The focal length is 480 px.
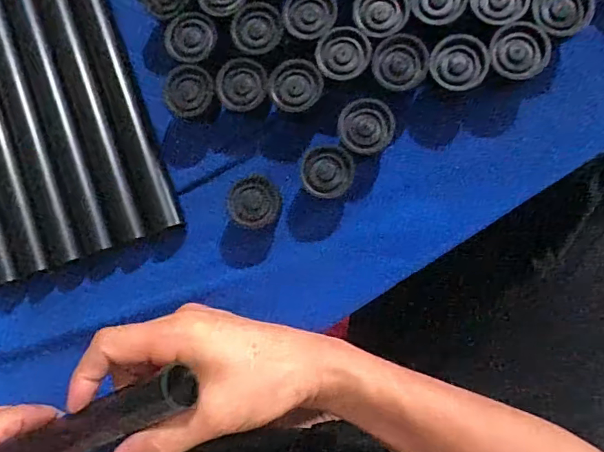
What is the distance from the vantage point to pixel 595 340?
1.434 ft

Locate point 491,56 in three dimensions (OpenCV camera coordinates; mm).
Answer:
(117, -104, 292)

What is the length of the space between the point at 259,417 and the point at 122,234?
0.160 metres

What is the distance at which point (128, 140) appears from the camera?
0.339m

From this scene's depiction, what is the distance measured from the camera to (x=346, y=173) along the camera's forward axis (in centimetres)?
30.4

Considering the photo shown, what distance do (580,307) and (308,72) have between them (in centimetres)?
35.3

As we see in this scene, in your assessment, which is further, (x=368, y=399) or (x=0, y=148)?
(x=0, y=148)

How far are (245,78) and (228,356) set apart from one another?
0.178 m

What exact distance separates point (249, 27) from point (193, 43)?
40 mm

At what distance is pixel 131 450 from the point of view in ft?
0.823

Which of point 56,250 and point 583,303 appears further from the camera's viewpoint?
point 583,303

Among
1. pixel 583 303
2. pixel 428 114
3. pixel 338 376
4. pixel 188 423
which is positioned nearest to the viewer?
pixel 188 423

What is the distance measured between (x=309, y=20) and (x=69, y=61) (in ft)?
0.596

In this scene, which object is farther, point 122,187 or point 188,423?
point 122,187

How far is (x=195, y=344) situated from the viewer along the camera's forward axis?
26.2 cm

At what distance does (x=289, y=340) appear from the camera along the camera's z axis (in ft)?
0.935

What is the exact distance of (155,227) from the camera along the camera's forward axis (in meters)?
0.332

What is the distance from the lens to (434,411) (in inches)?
11.06

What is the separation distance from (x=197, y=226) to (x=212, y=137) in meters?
0.066

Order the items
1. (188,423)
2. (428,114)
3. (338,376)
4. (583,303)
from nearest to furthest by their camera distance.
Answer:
(188,423) → (338,376) → (428,114) → (583,303)

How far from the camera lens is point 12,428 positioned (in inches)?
10.60

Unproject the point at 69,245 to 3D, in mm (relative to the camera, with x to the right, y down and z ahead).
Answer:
(-165, 14, 340)

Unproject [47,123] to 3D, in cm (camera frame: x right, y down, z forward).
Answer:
(-18.7, -7.5, 35.0)
